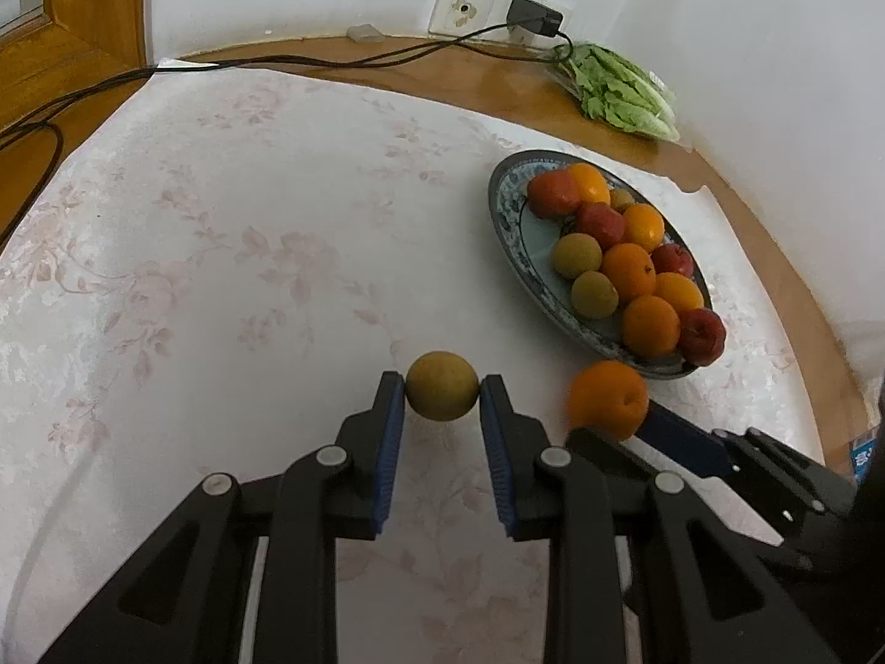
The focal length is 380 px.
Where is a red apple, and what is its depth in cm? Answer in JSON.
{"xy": [702, 332], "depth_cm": 16.0}
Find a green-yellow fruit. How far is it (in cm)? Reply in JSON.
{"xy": [441, 382], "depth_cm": 11.6}
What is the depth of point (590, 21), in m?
0.521
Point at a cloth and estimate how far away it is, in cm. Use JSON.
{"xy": [211, 286], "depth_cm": 14.0}
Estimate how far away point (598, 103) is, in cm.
40.4
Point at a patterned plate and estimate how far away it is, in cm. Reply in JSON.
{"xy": [527, 239], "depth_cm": 20.7}
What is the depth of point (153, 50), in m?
0.227
